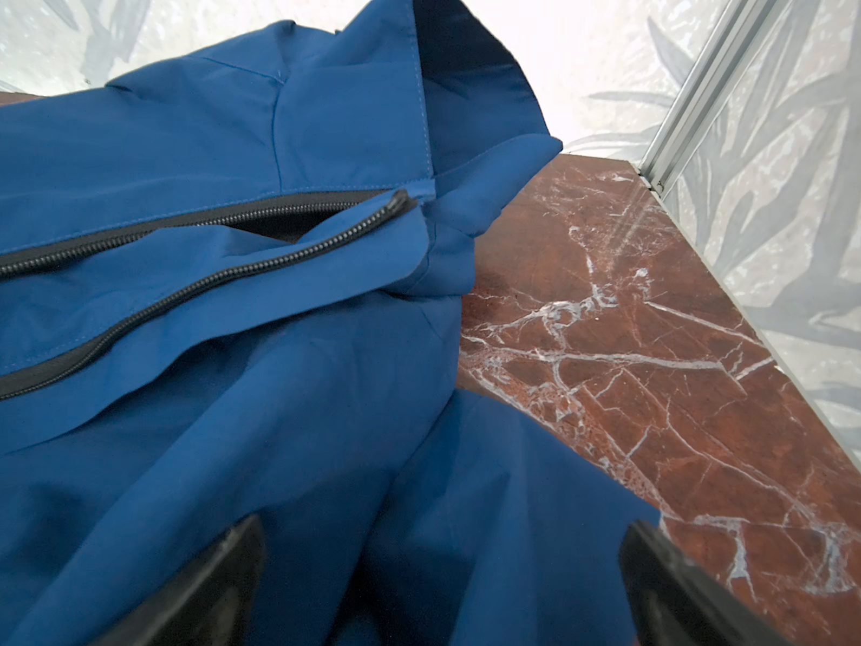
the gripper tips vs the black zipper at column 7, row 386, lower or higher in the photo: lower
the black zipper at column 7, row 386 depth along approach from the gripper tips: 5.0 cm
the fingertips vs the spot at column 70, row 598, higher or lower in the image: higher
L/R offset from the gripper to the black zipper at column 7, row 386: left 15.5 cm
